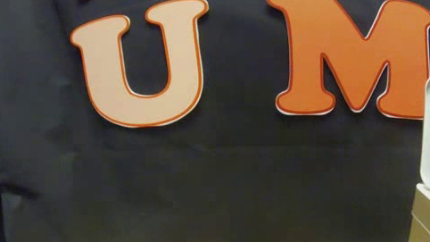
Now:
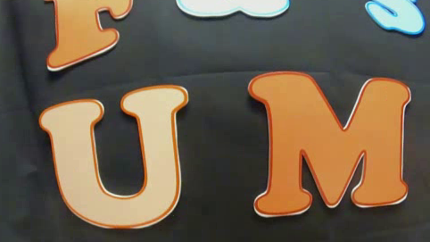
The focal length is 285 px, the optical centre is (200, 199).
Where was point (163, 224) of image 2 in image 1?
[187, 120]
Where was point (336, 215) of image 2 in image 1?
[362, 122]
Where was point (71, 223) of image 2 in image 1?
[99, 128]
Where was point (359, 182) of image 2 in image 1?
[384, 91]
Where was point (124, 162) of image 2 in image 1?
[149, 64]
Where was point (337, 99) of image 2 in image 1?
[357, 13]
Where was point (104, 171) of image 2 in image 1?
[130, 74]
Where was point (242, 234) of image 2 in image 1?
[265, 133]
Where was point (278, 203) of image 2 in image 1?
[300, 102]
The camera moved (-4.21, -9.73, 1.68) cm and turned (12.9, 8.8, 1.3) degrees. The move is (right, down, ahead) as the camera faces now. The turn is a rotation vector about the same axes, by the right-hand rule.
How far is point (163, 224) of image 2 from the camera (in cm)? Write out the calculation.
In image 1: (187, 120)
Lens distortion: too large to triangulate
Depth ≈ 53.8 cm
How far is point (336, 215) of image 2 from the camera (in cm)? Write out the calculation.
In image 1: (362, 122)
Lens distortion: too large to triangulate
Depth ≈ 53.2 cm
